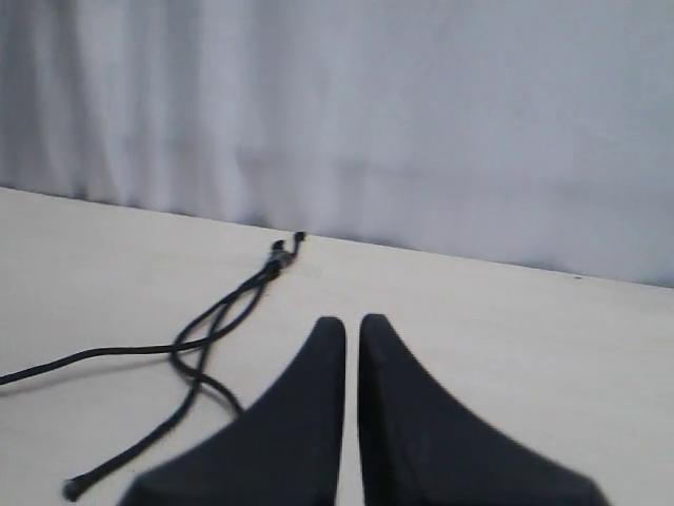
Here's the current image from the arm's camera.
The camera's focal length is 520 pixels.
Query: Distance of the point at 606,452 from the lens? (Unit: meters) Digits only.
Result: 0.408
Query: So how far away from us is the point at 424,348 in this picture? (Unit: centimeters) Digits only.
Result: 52.4
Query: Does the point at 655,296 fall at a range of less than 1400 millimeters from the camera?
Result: yes
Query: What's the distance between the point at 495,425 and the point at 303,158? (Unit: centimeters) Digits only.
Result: 44.9
